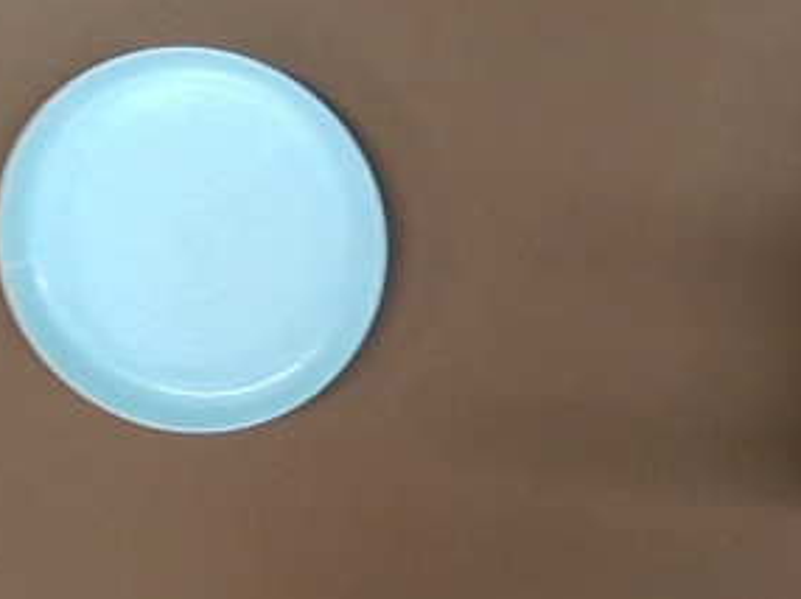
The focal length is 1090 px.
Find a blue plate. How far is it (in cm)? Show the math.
Pixel: (191, 225)
Edge pixels: (190, 48), (190, 432)
Size in pixels = 432 - 48 = 384 px
Real size: about 18.6 cm
Depth = focal length * real size / size in pixels = 1090 * 18.6 / 384 = 52.8 cm
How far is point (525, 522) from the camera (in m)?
0.57
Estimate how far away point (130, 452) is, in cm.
56.5
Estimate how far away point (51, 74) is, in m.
0.52
